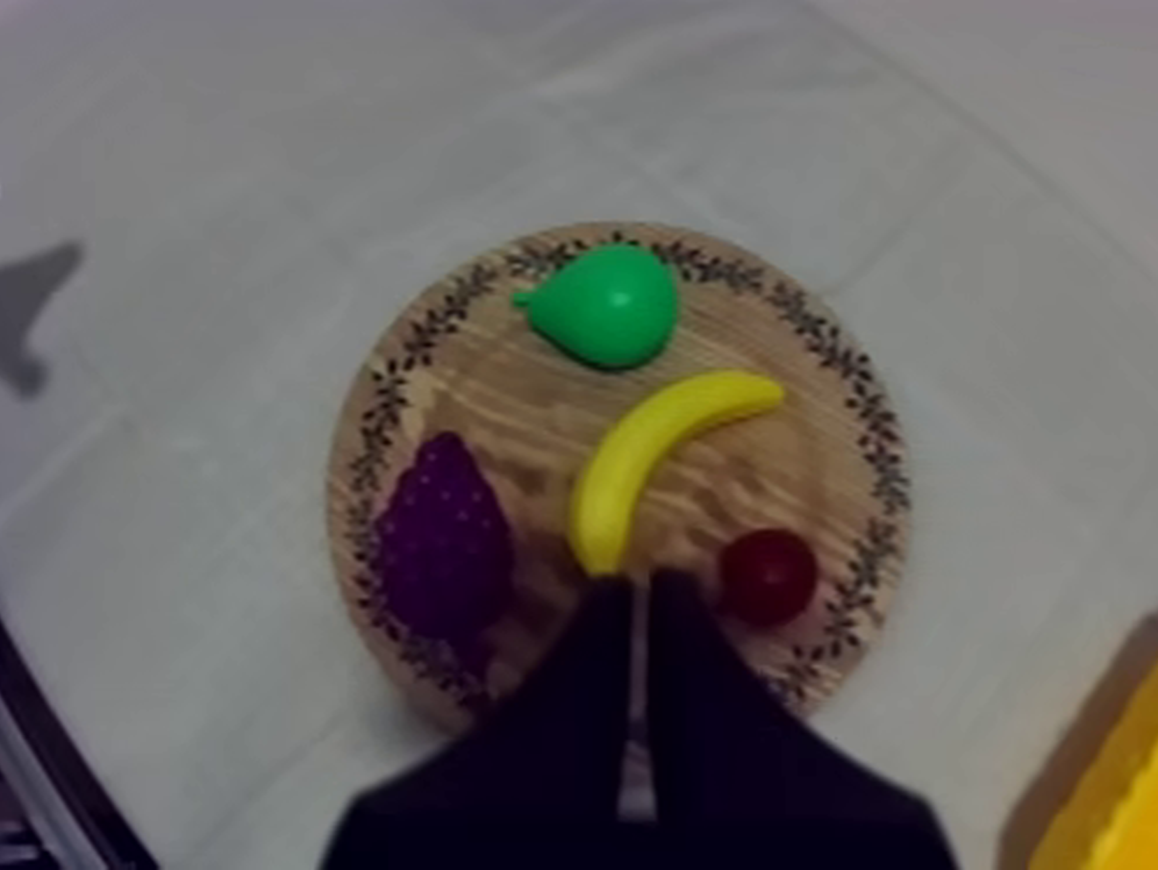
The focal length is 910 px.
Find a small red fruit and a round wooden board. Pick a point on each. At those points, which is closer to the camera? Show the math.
Small red fruit: pixel (766, 575), depth ≈ 42.1 cm
Round wooden board: pixel (501, 419), depth ≈ 48.0 cm
Comparison: 42.1 < 48.0
Closer to the camera: small red fruit
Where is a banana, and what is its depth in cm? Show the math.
Location: (622, 471)
Edges: (570, 544), (739, 371)
Size in the image = √((739 − 570)² + (544 − 371)²) = 242 px
Physical size ≈ 12.3 cm
Depth = focal length × physical size / size in the image = 910 × 12.3 / 242 = 46.3 cm
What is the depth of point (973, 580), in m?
0.472
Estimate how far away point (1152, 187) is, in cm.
52.6
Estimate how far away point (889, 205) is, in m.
0.553
